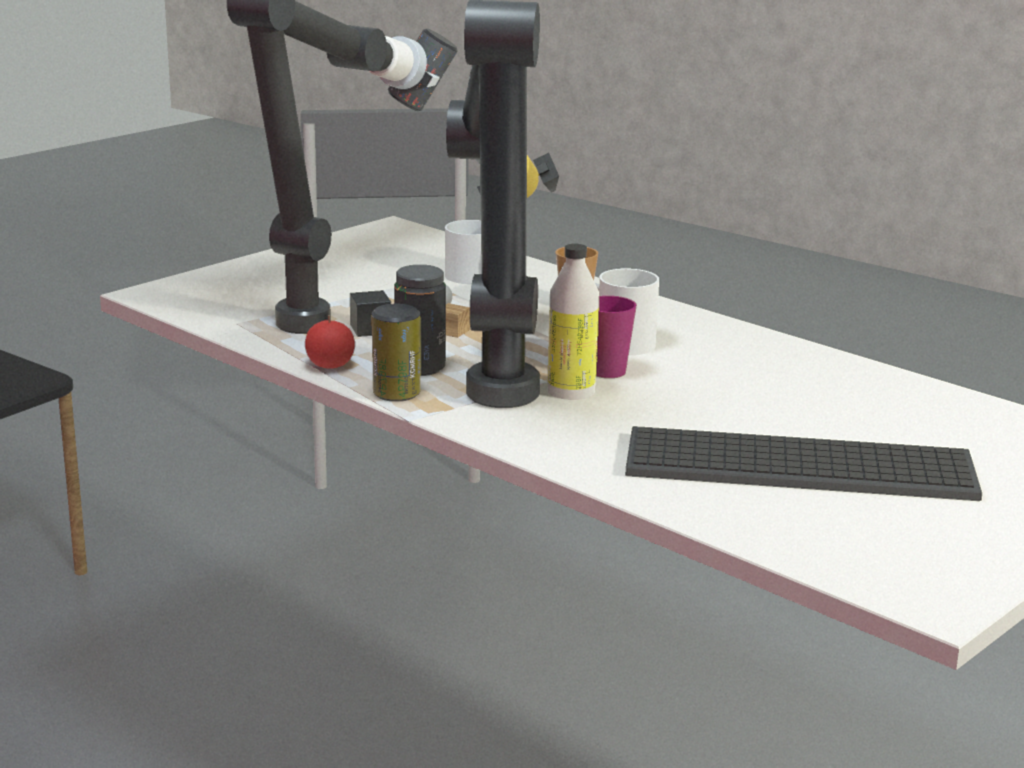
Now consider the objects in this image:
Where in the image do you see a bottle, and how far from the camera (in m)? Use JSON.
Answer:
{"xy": [573, 329], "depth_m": 2.255}

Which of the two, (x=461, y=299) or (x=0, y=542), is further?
(x=0, y=542)

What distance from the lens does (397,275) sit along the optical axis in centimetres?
232.3

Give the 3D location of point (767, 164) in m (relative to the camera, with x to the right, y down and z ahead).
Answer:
(0.918, -0.788, 5.961)

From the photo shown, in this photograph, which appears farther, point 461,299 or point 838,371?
point 461,299

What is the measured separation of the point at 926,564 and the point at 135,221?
4.728 meters

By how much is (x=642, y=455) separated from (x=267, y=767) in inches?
49.78

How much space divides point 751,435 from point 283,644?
1552mm

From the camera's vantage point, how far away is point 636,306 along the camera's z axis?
7.691 ft

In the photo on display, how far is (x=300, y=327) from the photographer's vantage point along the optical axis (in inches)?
98.54

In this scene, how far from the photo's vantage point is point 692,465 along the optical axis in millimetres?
2062

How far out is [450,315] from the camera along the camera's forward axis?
2499 millimetres

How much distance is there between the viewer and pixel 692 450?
2.104m

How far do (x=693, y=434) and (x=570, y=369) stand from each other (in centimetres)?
21.7

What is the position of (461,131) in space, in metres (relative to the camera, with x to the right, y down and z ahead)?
(-0.067, -0.337, 2.216)

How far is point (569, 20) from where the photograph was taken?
248.29 inches

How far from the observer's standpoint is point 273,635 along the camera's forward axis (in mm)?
3441

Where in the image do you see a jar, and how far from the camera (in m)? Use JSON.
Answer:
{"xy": [431, 308], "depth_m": 2.322}

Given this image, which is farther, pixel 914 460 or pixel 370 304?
pixel 370 304
